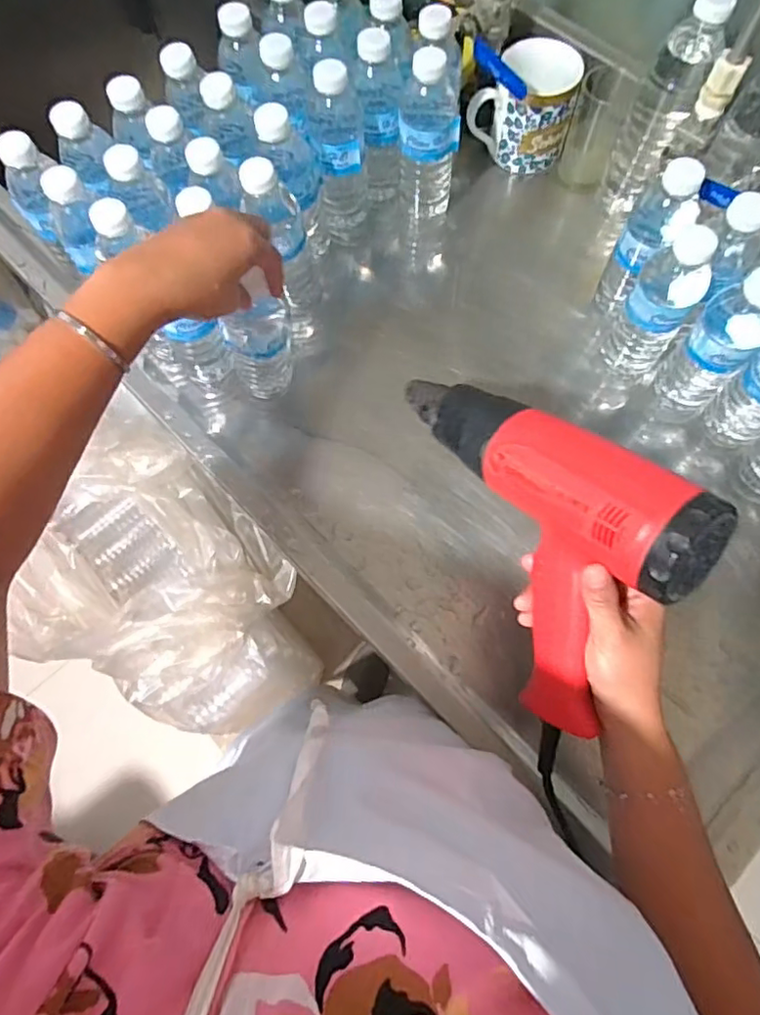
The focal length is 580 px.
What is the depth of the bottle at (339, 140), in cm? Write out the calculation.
Edge pixels: (328, 57), (352, 244)
Real size ≈ 19.8 cm
Size in pixels = √((352 - 328)² + (244 - 57)²) = 189 px
Distance = focal length × real size / size in pixels = 580 × 19.8 / 189 = 60.8 cm
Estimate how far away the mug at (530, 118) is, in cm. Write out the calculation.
Edge pixels: (552, 38), (508, 173)
Real size ≈ 16.5 cm
Size in pixels = √((552 - 508)² + (173 - 38)²) = 142 px
Distance = focal length × real size / size in pixels = 580 × 16.5 / 142 = 67.4 cm
